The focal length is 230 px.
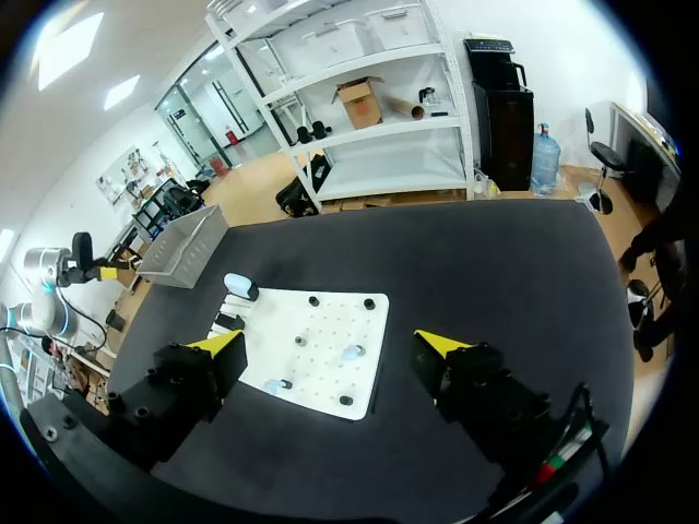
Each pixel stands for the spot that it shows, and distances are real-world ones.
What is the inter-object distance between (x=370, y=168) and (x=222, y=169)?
11.223ft

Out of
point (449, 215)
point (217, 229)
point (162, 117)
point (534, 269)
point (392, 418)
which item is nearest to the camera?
point (392, 418)

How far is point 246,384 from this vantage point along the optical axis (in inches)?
10.73

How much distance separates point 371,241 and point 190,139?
14.649 feet

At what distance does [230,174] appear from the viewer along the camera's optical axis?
3.73 metres

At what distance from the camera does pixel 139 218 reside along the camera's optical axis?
8.598 ft

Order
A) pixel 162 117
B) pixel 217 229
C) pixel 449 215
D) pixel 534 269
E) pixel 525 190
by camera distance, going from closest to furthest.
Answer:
pixel 534 269 → pixel 449 215 → pixel 217 229 → pixel 525 190 → pixel 162 117

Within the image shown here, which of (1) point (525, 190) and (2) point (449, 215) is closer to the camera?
(2) point (449, 215)

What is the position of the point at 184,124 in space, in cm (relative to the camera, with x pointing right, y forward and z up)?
(-275.1, 301.5, 235.1)

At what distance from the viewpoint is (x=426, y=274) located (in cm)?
29.0

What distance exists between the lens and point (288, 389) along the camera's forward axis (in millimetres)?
248

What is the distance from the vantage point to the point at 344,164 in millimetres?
1909

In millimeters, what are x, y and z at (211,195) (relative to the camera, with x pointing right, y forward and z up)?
(-2088, 3385, 985)

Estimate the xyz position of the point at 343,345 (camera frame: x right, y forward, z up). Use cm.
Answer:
(0.9, 26.5, -11.0)

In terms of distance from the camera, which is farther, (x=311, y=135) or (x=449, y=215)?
(x=311, y=135)

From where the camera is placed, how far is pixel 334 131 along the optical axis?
1348 mm

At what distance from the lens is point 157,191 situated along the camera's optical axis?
8.332 ft

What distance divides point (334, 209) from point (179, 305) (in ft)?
4.58

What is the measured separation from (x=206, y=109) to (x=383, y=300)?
14.507 ft

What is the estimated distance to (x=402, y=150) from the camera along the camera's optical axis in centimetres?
165.9

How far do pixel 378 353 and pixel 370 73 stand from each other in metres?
1.67

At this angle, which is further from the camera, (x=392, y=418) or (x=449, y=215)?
(x=449, y=215)

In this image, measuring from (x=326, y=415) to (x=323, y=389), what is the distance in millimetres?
33
